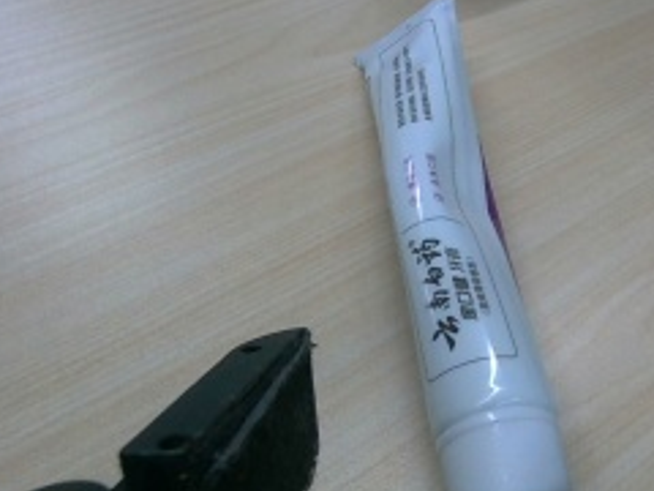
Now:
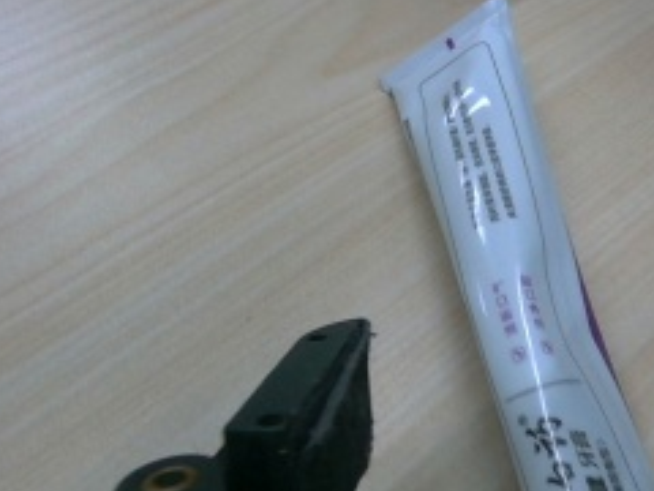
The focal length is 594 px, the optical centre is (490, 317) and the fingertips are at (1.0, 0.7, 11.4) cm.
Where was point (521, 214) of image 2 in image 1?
[436, 119]
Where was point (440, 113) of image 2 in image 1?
[390, 67]
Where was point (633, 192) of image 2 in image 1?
[551, 142]
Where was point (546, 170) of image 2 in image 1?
[466, 101]
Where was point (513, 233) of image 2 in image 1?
[427, 129]
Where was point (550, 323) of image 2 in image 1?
[447, 188]
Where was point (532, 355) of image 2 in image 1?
[425, 201]
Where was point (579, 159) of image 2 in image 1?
[510, 118]
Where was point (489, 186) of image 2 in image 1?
[414, 102]
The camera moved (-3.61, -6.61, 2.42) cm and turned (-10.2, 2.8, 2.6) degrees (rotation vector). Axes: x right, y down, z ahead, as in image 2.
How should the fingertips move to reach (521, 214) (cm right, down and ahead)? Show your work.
Same point in image 1: (436, 119)
Lens distortion: small
Without the rotation = (436, 119) rotated by (10.2, -2.8, -2.6) degrees = (389, -5)
Disparity in y = -5 - 214 = -219 px
Pixels from centre = -5 - 317 = -322 px
Depth = (focal length * move down - pixels from centre * move ahead) / disparity = (594 * (-6.61) - (-322) * 2.42) / (-219) = (-3926.34 - (-779.24)) / (-219) = -3147.1 / (-219) = 14.4 cm
Right of the camera = (x - centre x) * depth / focal length = (521 - 490) * 14.4 / 594 = 0.8 cm
Down from the camera = (y - centre y) * depth / focal length = (214 - 317) * 14.4 / 594 = -2.5 cm
From the fingertips = (right, down, depth) - fingertips = (0.8, -2.5, 14.4) - (1.0, 0.7, 11.4) = (-0.2, -3.2, 3.0) cm
If I closed now, would that point be between the fingertips? no
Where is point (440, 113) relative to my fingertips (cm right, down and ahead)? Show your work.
Same point in image 1: (390, 67)
Lens distortion: small
Without the rotation = (390, 67) rotated by (10.2, -2.8, -2.6) degrees = (333, -66)
Disparity in y = -66 - 113 = -179 px
Pixels from centre = -66 - 317 = -383 px
Depth = (focal length * move down - pixels from centre * move ahead) / disparity = (594 * (-6.61) - (-383) * 2.42) / (-179) = (-3926.34 - (-926.86)) / (-179) = -2999.48 / (-179) = 16.8 cm
Right of the camera = (x - centre x) * depth / focal length = (440 - 490) * 16.8 / 594 = -1.4 cm
Down from the camera = (y - centre y) * depth / focal length = (113 - 317) * 16.8 / 594 = -5.8 cm
From the fingertips = (right, down, depth) - fingertips = (-1.4, -5.8, 16.8) - (1.0, 0.7, 11.4) = (-2.4, -6.5, 5.4) cm
If I closed now, would that point be between the fingertips? no
